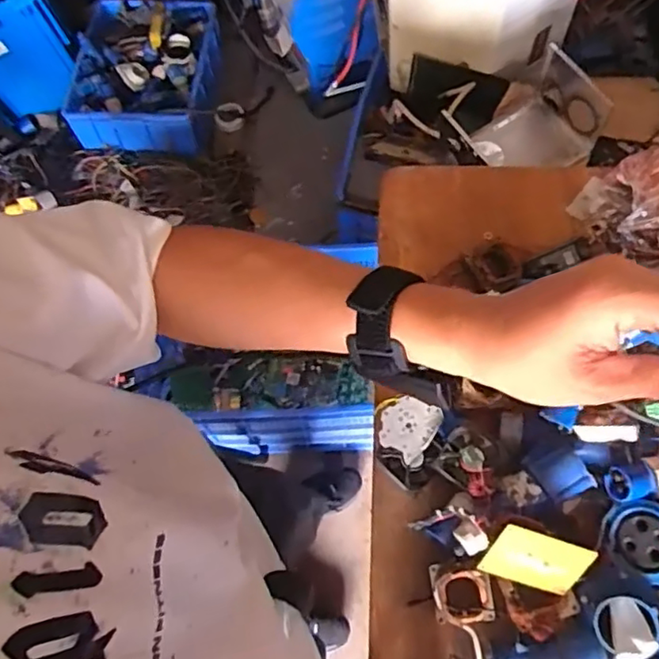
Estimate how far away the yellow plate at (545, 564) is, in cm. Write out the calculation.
Edges: (490, 545), (582, 575)
True size ≈ 11.6 cm
Size in the image = sqrt((582 - 490)^2 + (575 - 545)^2) = 97 px
Focal length ≈ 590 px
Distance from the camera = focal length * true size / size in the image = 590 * 11.6 / 97 = 70.6 cm
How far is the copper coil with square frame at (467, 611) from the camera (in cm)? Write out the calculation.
Edges: (432, 595), (493, 595)
True size ≈ 7.9 cm
Size in the image = 493 - 432 = 61 px
Distance from the camera = focal length * true size / size in the image = 590 * 7.9 / 61 = 76.4 cm
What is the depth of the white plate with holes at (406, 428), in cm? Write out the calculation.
Edges: (435, 406), (405, 466)
True size ≈ 9.6 cm
Size in the image = sqrt((435 - 405)^2 + (466 - 406)^2) = 67 px
Distance from the camera = focal length * true size / size in the image = 590 * 9.6 / 67 = 84.5 cm
